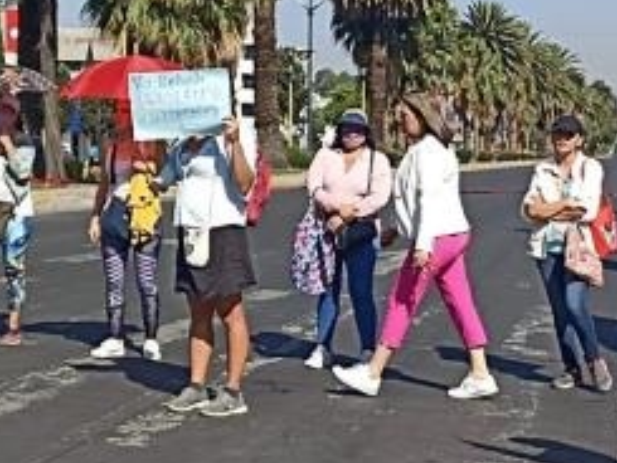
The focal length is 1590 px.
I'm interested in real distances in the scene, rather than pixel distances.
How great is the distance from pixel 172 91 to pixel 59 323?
4.68 m

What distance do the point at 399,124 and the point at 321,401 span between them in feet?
5.82

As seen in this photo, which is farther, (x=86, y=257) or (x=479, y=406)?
(x=86, y=257)

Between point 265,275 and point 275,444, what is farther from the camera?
point 265,275

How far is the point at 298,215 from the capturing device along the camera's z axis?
35448 mm

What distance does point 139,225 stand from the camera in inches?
427

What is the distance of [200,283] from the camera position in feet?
29.0

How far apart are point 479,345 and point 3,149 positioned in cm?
401

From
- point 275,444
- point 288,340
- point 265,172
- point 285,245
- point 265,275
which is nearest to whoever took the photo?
point 275,444

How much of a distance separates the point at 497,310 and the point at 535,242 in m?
5.05

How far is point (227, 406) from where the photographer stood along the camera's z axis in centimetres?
900

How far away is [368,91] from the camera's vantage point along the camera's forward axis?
75.2m

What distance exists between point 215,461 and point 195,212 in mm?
1658

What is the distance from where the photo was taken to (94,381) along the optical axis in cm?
1017

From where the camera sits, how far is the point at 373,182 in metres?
10.8

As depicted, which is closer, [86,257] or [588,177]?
[588,177]

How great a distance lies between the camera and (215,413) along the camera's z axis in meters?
8.94

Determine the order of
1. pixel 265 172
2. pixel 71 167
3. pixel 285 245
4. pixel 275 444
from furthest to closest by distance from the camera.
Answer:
pixel 71 167 > pixel 285 245 > pixel 265 172 > pixel 275 444

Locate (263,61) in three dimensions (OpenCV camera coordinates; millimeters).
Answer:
(-1638, -6133, 57105)

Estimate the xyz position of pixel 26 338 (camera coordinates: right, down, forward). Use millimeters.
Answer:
(-2173, 825, 12169)

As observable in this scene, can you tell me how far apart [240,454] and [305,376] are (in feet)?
8.93

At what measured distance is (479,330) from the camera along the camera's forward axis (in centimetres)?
988

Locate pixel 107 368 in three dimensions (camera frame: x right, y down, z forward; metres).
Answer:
(-1.36, 0.93, 10.70)
